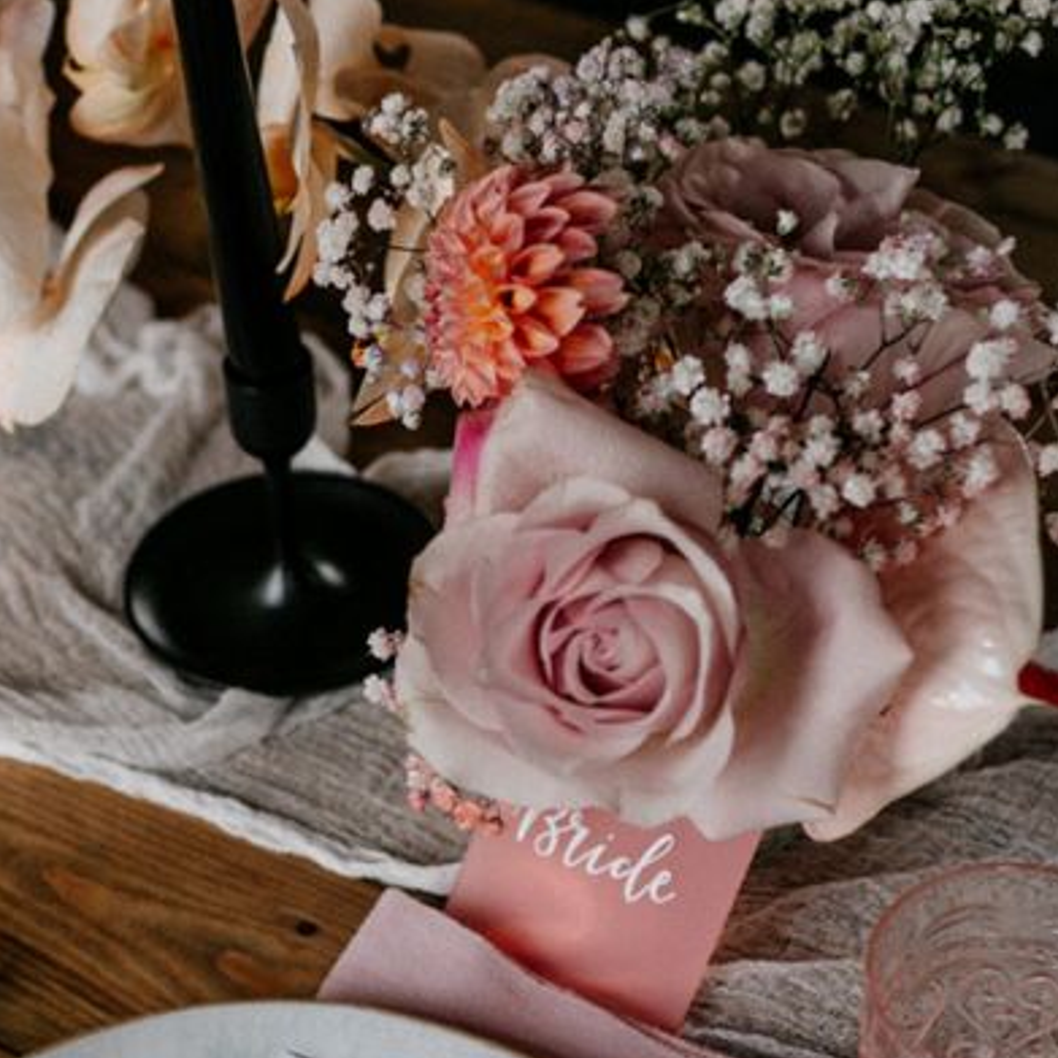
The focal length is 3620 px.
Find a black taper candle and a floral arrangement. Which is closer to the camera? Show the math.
Black taper candle: pixel (285, 520), depth ≈ 112.4 cm
Floral arrangement: pixel (699, 385), depth ≈ 89.7 cm
Compare the depths: 89.7 < 112.4
Answer: floral arrangement
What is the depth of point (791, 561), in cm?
90.4
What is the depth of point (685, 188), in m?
0.94
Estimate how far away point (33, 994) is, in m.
1.03
